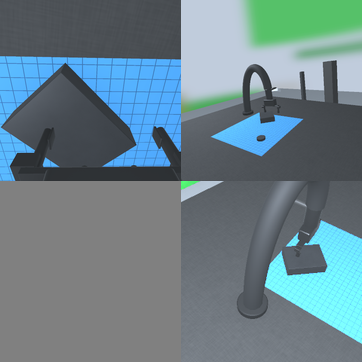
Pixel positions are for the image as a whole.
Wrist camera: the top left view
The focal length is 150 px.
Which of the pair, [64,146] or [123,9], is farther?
[64,146]

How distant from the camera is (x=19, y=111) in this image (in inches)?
6.13

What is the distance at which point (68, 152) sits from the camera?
18.3 cm

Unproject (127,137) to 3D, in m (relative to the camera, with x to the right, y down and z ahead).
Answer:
(0.045, 0.056, 0.176)

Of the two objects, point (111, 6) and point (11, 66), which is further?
point (11, 66)

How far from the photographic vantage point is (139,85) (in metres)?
0.185

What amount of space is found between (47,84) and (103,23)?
0.086 metres

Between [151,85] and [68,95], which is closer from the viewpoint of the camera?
[68,95]

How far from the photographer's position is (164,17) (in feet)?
0.503

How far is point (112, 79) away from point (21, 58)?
109mm

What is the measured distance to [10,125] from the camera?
0.163 m

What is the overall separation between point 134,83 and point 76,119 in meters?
0.084

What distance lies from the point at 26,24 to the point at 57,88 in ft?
0.245

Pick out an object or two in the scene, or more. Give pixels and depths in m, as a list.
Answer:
- box (71, 122): 0.164 m

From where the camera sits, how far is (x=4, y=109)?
194 millimetres

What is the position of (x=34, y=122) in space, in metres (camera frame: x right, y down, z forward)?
(-0.062, 0.036, 0.162)

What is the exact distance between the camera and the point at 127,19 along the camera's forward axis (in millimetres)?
153

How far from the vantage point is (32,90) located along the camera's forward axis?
18.4 cm
